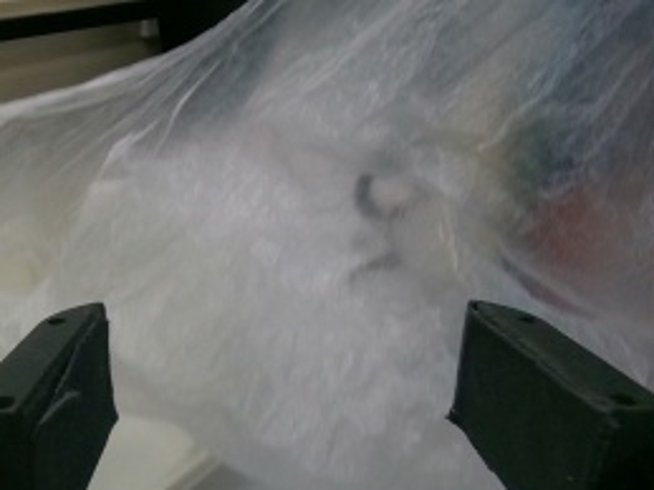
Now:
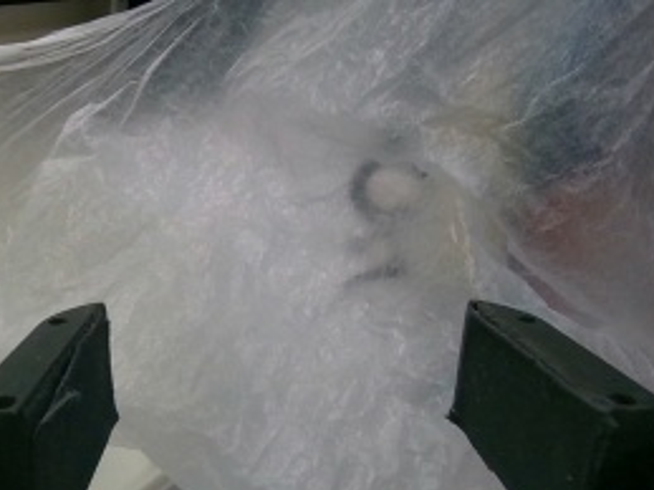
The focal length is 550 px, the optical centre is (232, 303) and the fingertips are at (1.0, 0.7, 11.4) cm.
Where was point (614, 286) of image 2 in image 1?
[598, 280]
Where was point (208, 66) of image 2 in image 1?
[230, 99]
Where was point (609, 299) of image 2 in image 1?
[595, 291]
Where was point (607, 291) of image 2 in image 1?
[591, 284]
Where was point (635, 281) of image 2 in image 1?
[617, 275]
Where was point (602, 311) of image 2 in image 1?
[589, 303]
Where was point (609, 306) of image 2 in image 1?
[596, 298]
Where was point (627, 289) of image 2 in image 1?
[611, 282]
